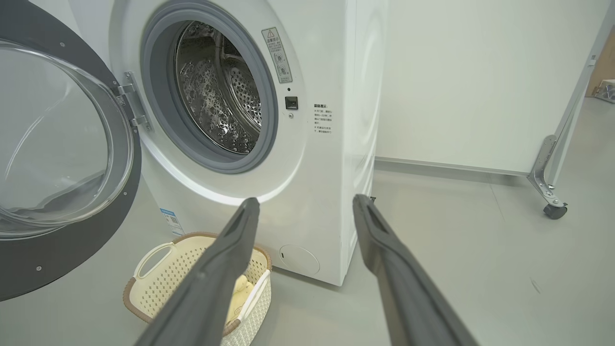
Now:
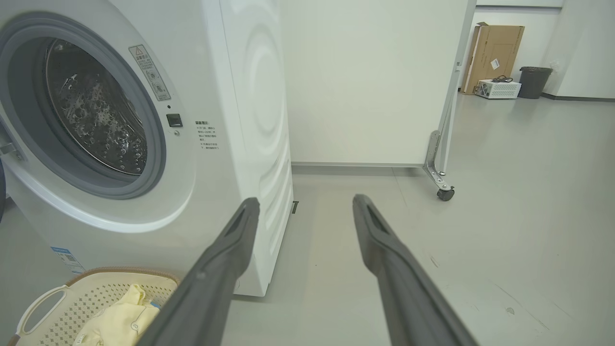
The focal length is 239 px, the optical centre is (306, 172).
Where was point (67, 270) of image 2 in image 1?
[169, 231]
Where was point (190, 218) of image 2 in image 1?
[288, 199]
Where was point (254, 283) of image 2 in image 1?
[334, 272]
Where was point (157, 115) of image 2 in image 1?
[276, 96]
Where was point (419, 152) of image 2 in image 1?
[526, 158]
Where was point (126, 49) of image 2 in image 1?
[258, 31]
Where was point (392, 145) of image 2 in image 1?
[492, 148]
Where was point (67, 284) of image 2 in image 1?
[173, 242]
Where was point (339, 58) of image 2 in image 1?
[441, 47]
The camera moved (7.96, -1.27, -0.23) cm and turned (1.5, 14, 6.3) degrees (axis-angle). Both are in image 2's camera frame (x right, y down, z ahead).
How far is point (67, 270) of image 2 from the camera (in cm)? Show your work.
Match in image 1: (169, 231)
Lens distortion: too large to triangulate
Depth by eye ≈ 69.3 cm
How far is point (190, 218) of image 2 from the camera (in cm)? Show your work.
Match in image 1: (288, 199)
Lens distortion: small
Without the rotation = (288, 199) rotated by (-1.5, -14, -6.3) degrees = (231, 212)
Disparity in x = 231 − 190 = 41 px
Pixels from centre = 231 − 306 = -75 px
Depth = (focal length × move right − pixels from centre × move ahead) ÷ disparity = (239 × 7.96 − (-75) × (-0.23)) ÷ 41 = (1902.44 − 17.25) ÷ 41 = 1885.19 ÷ 41 = 46.0 cm
